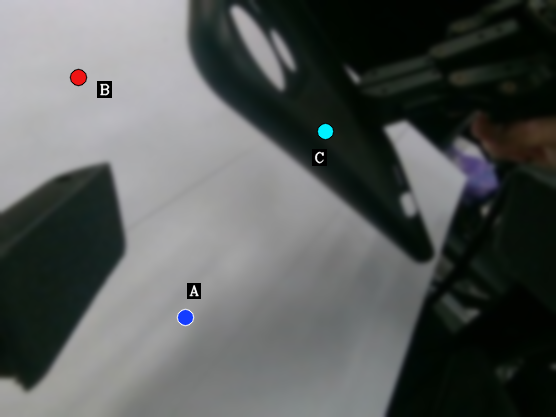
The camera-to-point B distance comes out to 27.7 cm.
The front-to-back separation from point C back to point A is 9.0 cm.
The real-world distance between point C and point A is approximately 14.4 cm.
